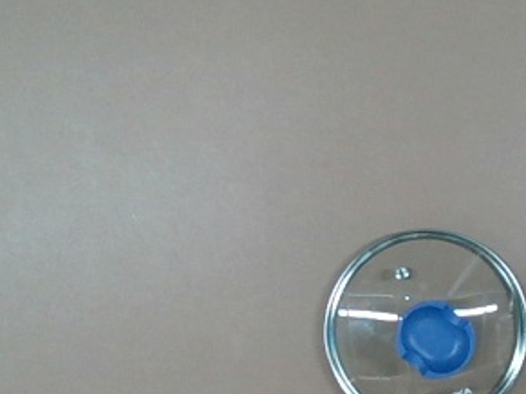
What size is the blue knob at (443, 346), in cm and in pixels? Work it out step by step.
Actual span ≈ 6.3 cm
Edge pixels: (406, 313), (466, 366)
Apparent span = √((466 - 406)² + (366 - 313)²) = 80 px
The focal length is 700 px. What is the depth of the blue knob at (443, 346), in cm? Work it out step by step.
Distance from the camera = focal length · actual span / apparent span = 700 · 6.3 / 80 = 55.1 cm
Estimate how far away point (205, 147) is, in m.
0.591
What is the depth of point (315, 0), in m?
0.584
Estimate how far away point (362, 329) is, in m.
0.603
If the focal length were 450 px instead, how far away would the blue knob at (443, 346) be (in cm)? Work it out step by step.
Distance from the camera = focal length · actual span / apparent span = 450 · 6.3 / 80 = 35.4 cm
